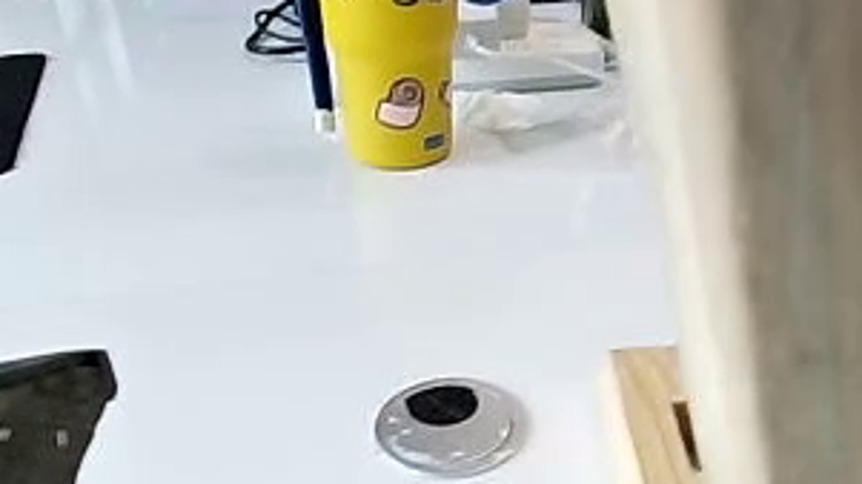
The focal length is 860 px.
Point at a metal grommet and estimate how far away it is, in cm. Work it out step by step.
Position in the image: (453, 428)
Opposite edges: (376, 428), (519, 428)
Size in pixels = 519 − 376 = 143 px
True size ≈ 5.2 cm
Distance from the camera = focal length × true size ÷ size in pixels = 860 × 5.2 ÷ 143 = 31.3 cm
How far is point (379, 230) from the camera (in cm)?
45.6
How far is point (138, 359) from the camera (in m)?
0.35
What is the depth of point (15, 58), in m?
0.69
